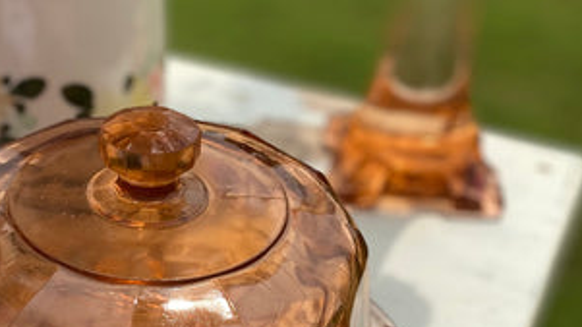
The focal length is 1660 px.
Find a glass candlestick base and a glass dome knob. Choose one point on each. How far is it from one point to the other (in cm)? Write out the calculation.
Glass candlestick base: at (412, 149), depth ≈ 79.8 cm
Glass dome knob: at (149, 148), depth ≈ 56.3 cm
Offset in the image plane ≈ 13.2 cm
Depth offset = 79.8 - 56.3 = 23.5 cm
Total distance = √(offset in the image plane² + depth offset²) = √(13.2² + 23.5²) = 27.0 cm
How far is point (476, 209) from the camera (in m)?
0.80
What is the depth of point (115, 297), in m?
0.56
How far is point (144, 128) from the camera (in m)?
0.57
